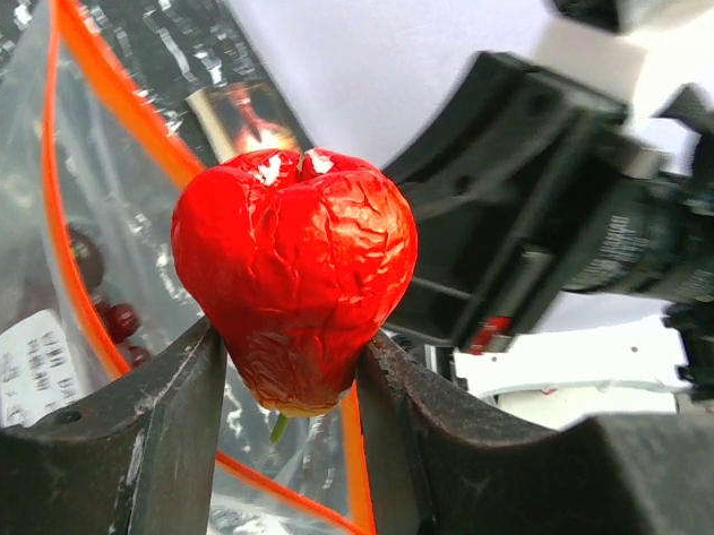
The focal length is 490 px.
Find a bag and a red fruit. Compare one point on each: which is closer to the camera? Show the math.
Bag: at (7, 262), depth ≈ 32.8 cm
Red fruit: at (297, 238), depth ≈ 9.7 cm
Compare the depths: 9.7 < 32.8
Closer to the camera: red fruit
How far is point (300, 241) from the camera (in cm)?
9.7
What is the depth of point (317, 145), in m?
0.697
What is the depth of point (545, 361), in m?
0.461
